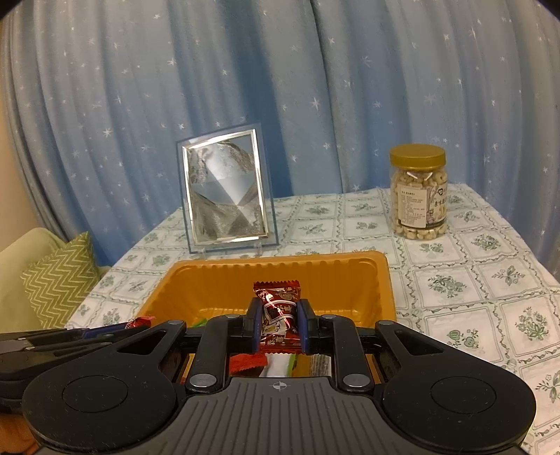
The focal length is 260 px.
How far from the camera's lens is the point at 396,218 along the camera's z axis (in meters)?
0.408

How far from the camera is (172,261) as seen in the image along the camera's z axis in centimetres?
49.0

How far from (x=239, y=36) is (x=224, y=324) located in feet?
2.382

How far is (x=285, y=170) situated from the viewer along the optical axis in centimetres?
65.7

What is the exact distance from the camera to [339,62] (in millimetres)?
481

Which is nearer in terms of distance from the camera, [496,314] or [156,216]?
[496,314]

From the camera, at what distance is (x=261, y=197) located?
435mm

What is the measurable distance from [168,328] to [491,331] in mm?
308

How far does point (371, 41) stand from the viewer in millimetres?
470

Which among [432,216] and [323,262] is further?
[432,216]

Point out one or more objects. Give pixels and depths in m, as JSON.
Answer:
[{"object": "dark red candy", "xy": [278, 308], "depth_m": 0.136}]

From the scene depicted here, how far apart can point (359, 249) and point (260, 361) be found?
0.245 metres

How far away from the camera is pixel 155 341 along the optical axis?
7.9cm

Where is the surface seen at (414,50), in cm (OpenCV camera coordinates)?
(31.7, -44.7, 42.7)

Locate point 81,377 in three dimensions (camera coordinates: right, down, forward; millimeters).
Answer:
(-51, 35, 46)

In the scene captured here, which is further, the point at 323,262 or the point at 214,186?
the point at 214,186

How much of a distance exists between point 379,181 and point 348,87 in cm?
25.9

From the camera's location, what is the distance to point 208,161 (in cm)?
44.5
